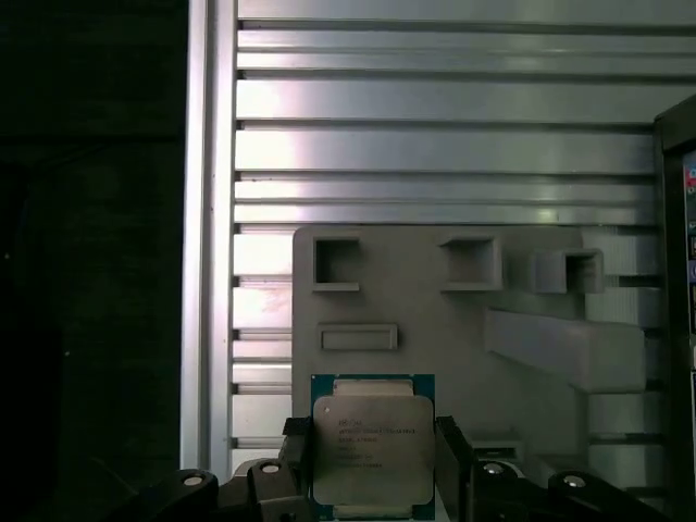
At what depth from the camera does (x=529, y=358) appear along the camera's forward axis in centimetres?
24.5

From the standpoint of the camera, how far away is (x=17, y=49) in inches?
46.46

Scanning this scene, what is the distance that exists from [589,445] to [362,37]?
0.358 meters

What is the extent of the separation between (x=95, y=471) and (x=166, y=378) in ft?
1.010

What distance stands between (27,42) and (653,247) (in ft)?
5.011

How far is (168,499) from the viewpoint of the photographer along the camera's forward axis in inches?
3.74

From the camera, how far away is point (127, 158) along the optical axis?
1170mm

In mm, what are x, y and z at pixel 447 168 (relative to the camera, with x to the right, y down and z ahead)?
(78, -75, 331)

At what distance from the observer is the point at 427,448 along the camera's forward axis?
0.492ft

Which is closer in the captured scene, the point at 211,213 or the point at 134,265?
the point at 211,213

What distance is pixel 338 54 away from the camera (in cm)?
33.5

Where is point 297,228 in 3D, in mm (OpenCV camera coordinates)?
(-37, -28, 329)

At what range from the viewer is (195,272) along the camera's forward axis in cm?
32.3

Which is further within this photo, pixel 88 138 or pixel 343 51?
pixel 88 138

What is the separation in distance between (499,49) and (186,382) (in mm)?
351

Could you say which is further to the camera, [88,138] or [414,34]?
[88,138]

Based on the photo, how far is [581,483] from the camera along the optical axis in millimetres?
104

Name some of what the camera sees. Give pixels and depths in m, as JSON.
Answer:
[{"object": "grey plastic holder block", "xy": [468, 327], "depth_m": 0.318}, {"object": "cpu", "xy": [373, 439], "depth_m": 0.150}]
